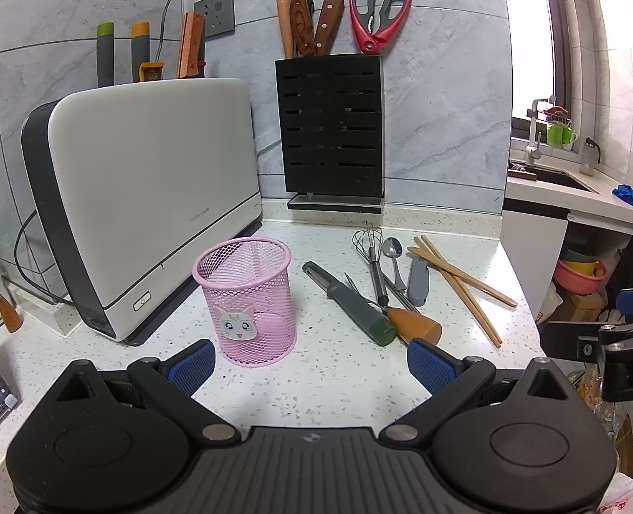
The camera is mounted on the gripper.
<question>How far is the spot at pixel (x=547, y=152) from the spot at pixel (x=116, y=101), in cm? No need to be exact. Use a full sentence.</question>
<answer>The straight-line distance between the spot at pixel (x=547, y=152) and the spot at pixel (x=116, y=101) is 171 centimetres.</answer>
<question>The spot at pixel (x=445, y=304) or the spot at pixel (x=547, y=152): which one is farther away from the camera? Use a full sentence.</question>
<answer>Of the spot at pixel (x=445, y=304) and the spot at pixel (x=547, y=152), the more remote from the camera is the spot at pixel (x=547, y=152).</answer>
<question>What distance separates the spot at pixel (x=116, y=101) from the camera, in cm? No need to be exact. Use a full sentence.</question>
<answer>From the viewpoint of this photo, the spot at pixel (x=116, y=101) is 23 centimetres away.</answer>
<question>Could you check which is nearer to the camera, the spot at pixel (x=161, y=219) or the spot at pixel (x=107, y=404)? Use a full sentence.</question>
<answer>Looking at the spot at pixel (x=161, y=219) and the spot at pixel (x=107, y=404), what sits nearer the lens is the spot at pixel (x=107, y=404).</answer>
<question>what is distance of the spot at pixel (x=482, y=26) to the camera
Use cm. No need to be exact. Use a full sentence.</question>
<answer>Seen from the camera, the spot at pixel (x=482, y=26) lies at a depth of 33 centimetres.</answer>
